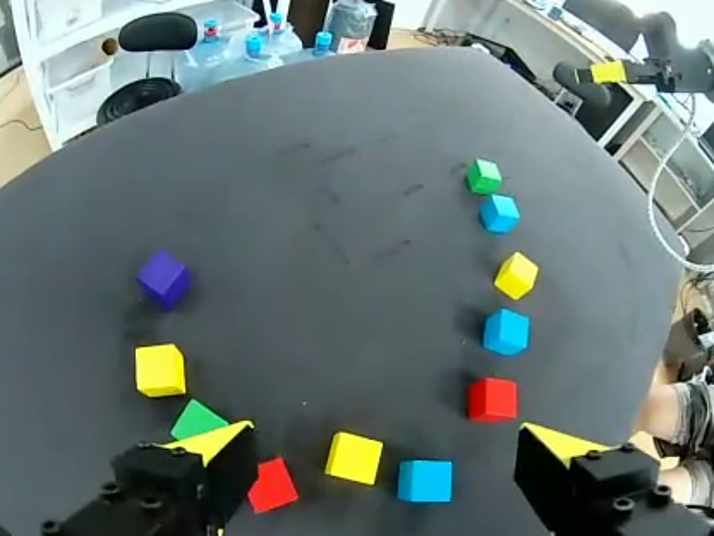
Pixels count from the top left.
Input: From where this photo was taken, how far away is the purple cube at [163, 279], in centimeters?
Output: The camera is 24.8 cm from the purple cube at [163, 279].
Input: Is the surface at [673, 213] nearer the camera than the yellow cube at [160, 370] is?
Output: no
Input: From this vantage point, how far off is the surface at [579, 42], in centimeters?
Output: 174.3 cm or so.
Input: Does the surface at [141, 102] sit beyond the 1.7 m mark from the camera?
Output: no
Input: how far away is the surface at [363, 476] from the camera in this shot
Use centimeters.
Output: Roughly 20.6 cm.
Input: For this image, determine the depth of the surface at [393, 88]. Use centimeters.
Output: The camera is 51.4 cm from the surface at [393, 88].
